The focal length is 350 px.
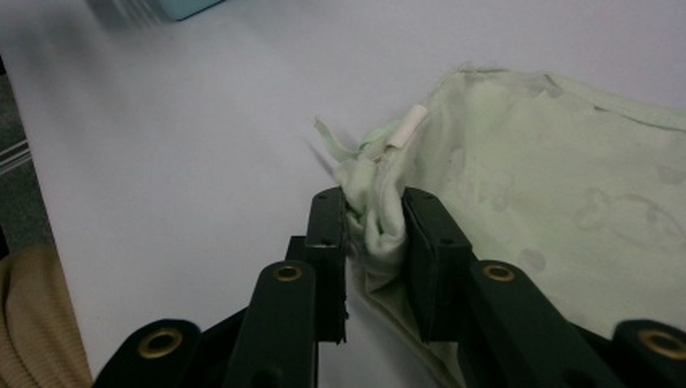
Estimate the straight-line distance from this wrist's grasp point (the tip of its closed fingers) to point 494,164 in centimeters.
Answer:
4.6

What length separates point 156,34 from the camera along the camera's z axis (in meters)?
0.205

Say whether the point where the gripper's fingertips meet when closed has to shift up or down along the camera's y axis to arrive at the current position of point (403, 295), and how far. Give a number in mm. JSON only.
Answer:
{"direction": "down", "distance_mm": 21}

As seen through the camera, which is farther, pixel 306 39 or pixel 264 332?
pixel 306 39

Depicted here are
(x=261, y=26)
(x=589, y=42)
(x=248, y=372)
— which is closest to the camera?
(x=248, y=372)

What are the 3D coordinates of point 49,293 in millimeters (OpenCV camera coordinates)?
(-197, 67, 235)

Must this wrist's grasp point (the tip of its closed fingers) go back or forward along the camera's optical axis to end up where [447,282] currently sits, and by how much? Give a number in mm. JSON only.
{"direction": "back", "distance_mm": 40}

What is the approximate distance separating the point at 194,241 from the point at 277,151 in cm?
5.0

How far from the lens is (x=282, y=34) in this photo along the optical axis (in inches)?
7.62

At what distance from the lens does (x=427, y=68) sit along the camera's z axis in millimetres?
170

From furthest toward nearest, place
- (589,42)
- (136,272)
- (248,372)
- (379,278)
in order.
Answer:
1. (589,42)
2. (136,272)
3. (379,278)
4. (248,372)

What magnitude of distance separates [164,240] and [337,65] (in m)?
0.114

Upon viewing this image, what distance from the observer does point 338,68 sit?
176mm

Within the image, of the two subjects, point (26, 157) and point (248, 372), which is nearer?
point (248, 372)

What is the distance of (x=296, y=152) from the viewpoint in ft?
0.502

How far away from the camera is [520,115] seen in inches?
5.19

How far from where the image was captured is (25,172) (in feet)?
3.326

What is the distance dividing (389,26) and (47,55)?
0.652 ft

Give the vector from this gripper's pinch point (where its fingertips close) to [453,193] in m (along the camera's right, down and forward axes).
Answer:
(0.027, -0.007, 0.002)

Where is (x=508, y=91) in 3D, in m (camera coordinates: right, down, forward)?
(0.066, -0.041, 0.140)

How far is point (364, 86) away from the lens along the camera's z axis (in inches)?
6.63

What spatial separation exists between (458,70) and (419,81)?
0.018 m

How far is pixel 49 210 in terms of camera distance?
15.1 centimetres

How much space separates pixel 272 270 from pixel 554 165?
97 mm

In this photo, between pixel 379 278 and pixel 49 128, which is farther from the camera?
pixel 49 128

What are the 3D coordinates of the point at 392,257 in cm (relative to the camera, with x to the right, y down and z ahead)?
(1.2, 1.6, 8.8)

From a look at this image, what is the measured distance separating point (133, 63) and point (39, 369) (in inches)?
7.64
